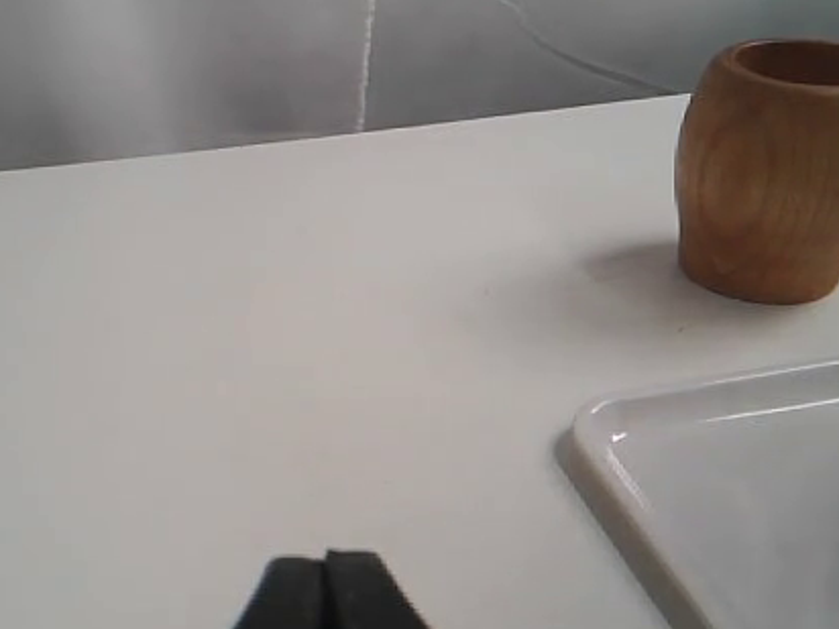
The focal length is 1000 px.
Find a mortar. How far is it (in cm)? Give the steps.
Location: (793, 167)
Opposite edges: (767, 304), (811, 41)
Size in the image = √((811 − 767)² + (304 − 41)²) = 267 px
Real size ≈ 11.5 cm
Distance = focal length × real size / size in the image = 1000 × 11.5 / 267 = 43.1 cm
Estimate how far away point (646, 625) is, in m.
0.32
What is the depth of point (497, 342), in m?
0.45
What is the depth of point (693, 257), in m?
0.47
